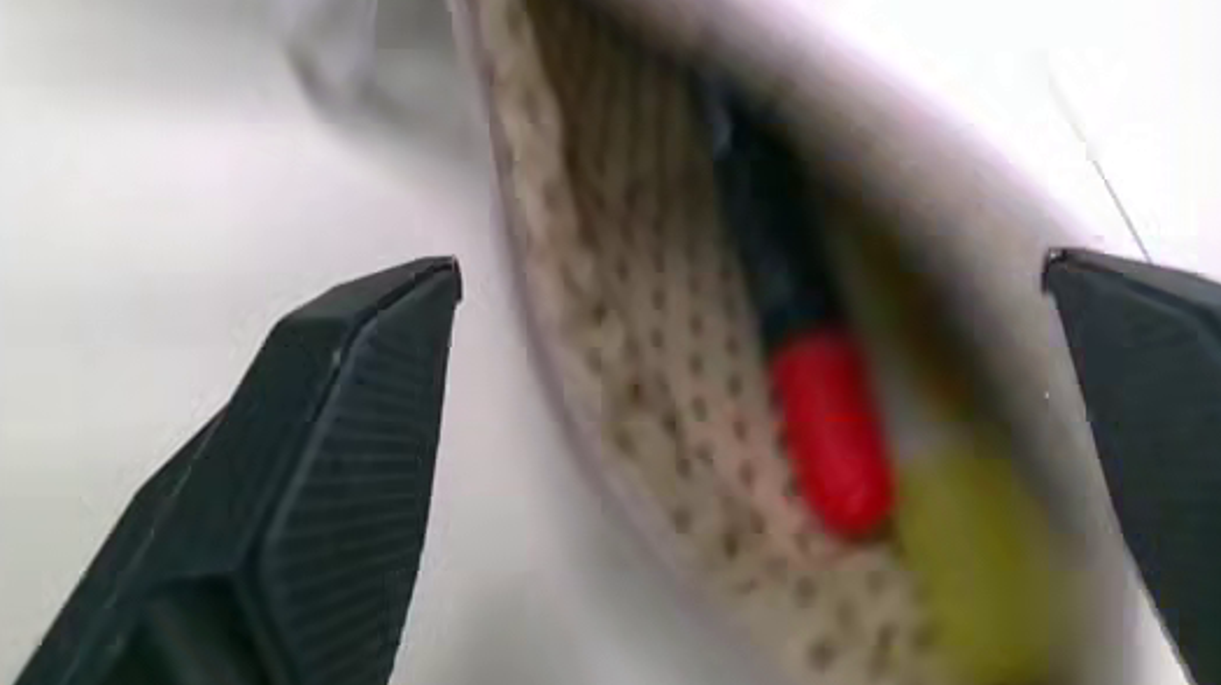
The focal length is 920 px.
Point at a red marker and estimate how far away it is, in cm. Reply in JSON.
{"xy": [819, 369], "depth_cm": 19.7}
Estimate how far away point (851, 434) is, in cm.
19.1
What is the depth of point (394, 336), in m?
0.081
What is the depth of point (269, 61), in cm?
19.0
